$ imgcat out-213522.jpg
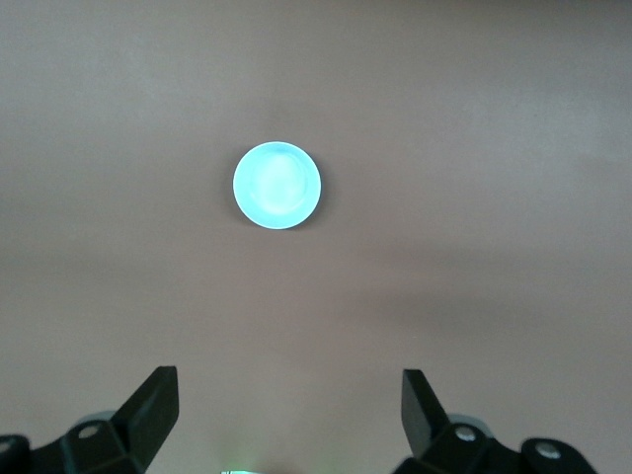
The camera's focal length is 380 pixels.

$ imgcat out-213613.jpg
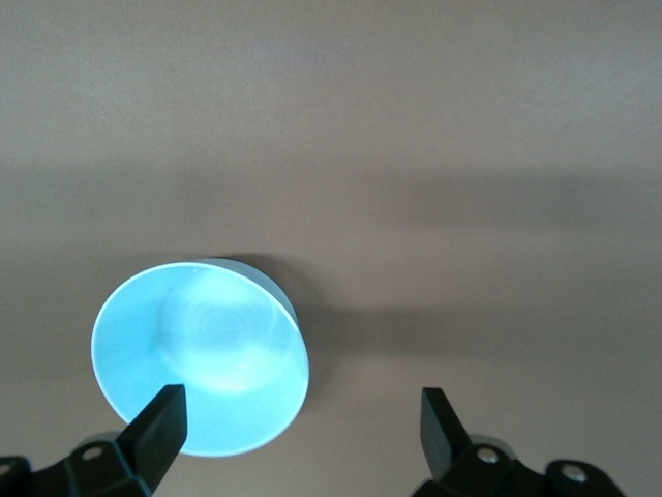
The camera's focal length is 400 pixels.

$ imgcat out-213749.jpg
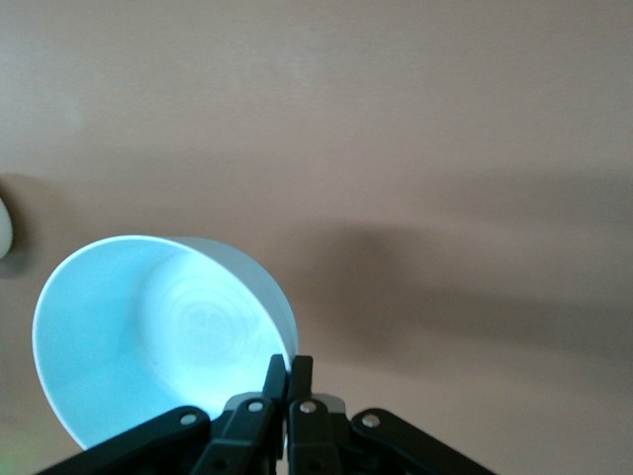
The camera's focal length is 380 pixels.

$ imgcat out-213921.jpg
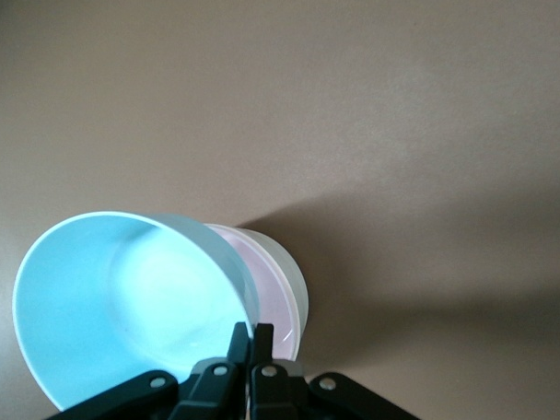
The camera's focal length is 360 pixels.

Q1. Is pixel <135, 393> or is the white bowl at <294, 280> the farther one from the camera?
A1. white bowl at <294, 280>

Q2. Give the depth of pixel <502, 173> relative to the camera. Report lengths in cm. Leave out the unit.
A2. 19.8

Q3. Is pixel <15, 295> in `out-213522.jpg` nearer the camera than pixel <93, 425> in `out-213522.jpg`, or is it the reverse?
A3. pixel <93, 425> in `out-213522.jpg`

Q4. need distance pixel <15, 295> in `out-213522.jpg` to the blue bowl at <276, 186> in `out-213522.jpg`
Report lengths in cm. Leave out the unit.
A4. 45.1

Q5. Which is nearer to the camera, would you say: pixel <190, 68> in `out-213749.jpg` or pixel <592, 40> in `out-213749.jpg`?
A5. pixel <592, 40> in `out-213749.jpg`

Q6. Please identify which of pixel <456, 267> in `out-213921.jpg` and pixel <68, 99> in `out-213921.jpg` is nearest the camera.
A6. pixel <456, 267> in `out-213921.jpg`

